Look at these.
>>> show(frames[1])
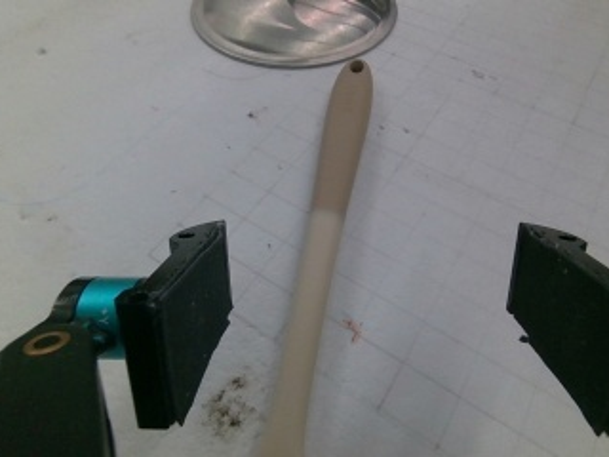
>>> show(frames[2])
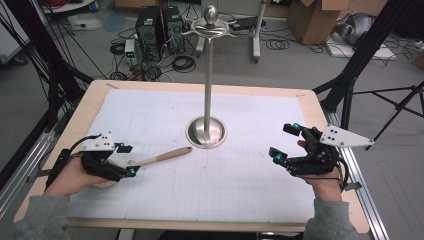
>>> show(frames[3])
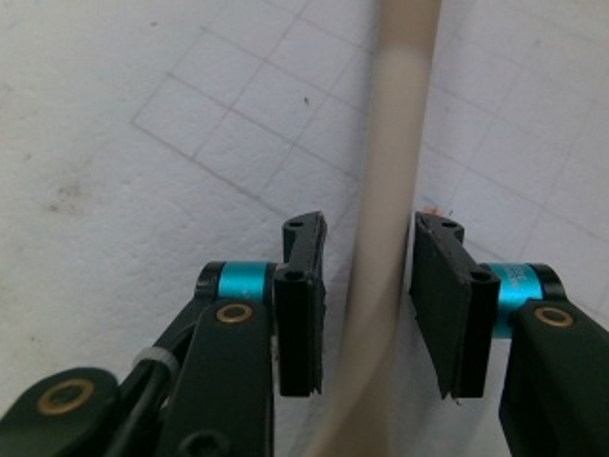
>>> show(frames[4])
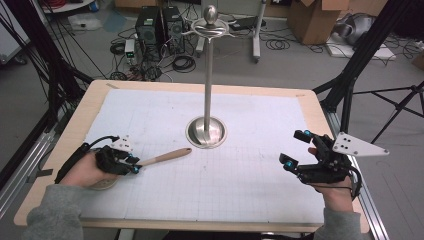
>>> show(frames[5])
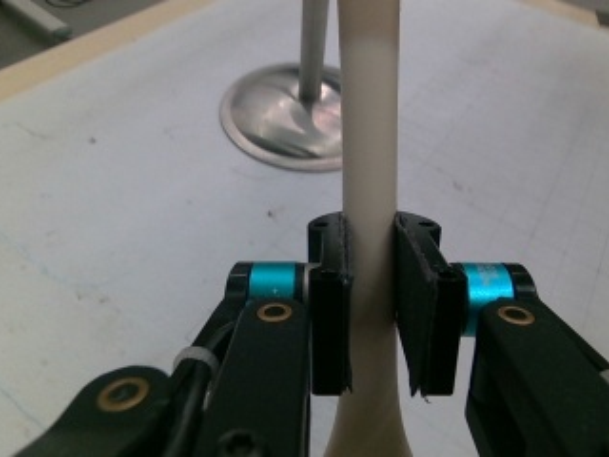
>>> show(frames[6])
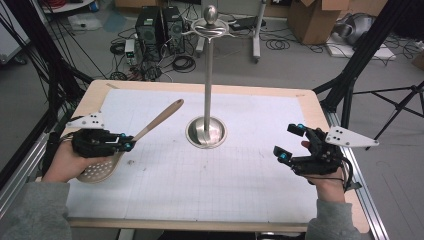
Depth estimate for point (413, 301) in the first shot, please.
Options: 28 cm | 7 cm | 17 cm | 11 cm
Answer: 17 cm
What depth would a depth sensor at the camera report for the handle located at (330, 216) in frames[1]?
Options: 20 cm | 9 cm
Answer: 20 cm
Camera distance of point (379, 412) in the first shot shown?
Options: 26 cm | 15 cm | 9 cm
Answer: 15 cm
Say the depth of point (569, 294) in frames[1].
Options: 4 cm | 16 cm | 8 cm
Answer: 8 cm
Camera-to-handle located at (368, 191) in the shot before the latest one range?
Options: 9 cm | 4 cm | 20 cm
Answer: 9 cm
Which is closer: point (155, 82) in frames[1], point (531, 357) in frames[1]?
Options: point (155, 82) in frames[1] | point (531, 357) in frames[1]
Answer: point (531, 357) in frames[1]
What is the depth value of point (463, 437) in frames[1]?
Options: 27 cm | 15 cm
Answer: 15 cm
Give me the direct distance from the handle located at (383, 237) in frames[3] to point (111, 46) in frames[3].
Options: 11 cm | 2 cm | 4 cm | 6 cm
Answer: 11 cm
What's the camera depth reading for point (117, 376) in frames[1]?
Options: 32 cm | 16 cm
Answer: 16 cm
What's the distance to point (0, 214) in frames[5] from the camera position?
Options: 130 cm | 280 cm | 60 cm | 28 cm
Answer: 28 cm
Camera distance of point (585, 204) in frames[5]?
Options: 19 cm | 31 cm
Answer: 31 cm
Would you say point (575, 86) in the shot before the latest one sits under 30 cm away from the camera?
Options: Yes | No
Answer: No
